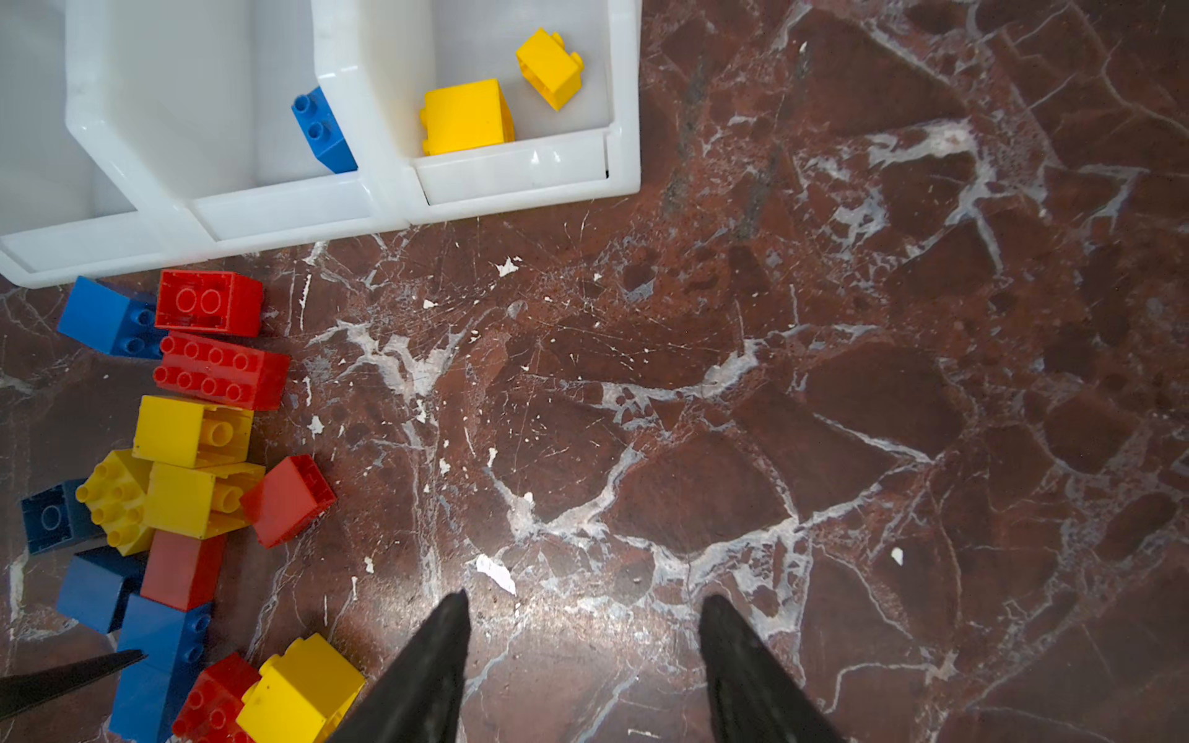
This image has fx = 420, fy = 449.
The actual length of the yellow lego at pixel <464, 114> is close to 4 cm.
The breadth of the yellow lego at pixel <464, 114> is about 3 cm.
The real-world width of the red lego at pixel <204, 300> is close to 3 cm.
